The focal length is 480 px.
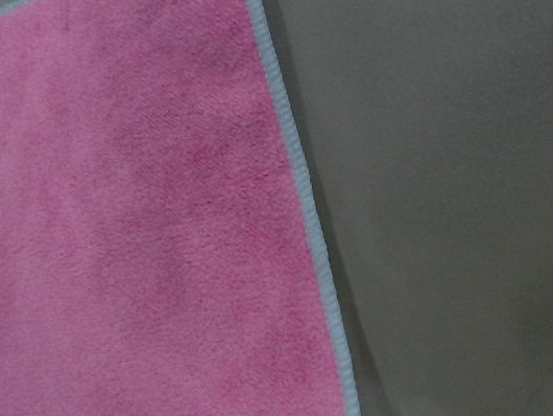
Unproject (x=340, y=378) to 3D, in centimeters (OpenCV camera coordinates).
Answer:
(2.4, 6.5, 18.6)

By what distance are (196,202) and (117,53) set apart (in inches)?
3.01

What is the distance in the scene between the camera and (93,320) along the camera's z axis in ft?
0.732

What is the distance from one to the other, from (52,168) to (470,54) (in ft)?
0.613

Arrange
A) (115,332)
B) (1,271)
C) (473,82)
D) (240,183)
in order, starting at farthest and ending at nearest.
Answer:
(1,271) > (115,332) > (240,183) > (473,82)

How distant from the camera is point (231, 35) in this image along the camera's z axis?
0.192m

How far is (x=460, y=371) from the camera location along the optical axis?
0.177m

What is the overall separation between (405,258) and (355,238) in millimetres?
20

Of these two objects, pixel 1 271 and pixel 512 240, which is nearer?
pixel 512 240

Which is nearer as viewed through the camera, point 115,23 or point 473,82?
point 473,82

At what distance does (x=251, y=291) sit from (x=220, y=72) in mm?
90

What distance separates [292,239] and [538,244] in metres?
0.086

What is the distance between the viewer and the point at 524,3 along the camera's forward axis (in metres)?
0.161

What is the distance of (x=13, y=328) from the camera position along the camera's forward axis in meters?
0.242

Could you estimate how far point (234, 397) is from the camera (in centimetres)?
20.2

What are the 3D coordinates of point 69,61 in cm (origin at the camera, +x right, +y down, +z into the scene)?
(-9.7, -6.8, 21.9)

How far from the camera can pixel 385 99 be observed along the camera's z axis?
0.178m

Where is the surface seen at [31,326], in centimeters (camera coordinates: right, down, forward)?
(-12.2, 5.9, 23.7)

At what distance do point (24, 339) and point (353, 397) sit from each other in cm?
16.5

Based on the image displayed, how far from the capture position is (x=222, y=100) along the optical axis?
195 millimetres

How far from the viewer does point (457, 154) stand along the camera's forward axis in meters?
0.172

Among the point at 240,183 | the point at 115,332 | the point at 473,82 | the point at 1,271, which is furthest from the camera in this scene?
the point at 1,271

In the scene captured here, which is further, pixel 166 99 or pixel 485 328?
pixel 166 99
